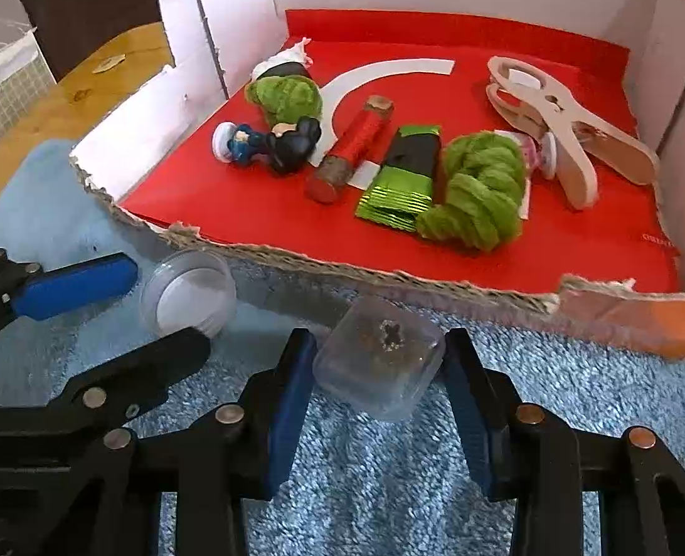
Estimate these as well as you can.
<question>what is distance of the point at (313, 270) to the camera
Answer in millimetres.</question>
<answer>Around 91 millimetres</answer>
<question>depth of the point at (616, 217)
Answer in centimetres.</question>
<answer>Around 13.1 centimetres</answer>
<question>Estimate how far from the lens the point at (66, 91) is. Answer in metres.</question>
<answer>Around 0.360 metres</answer>
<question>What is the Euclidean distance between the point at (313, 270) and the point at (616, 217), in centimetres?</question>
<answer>Around 12.8 centimetres</answer>
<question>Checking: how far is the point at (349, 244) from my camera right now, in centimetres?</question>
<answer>Around 14.5 centimetres</answer>
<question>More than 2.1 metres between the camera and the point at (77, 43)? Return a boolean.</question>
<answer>False</answer>
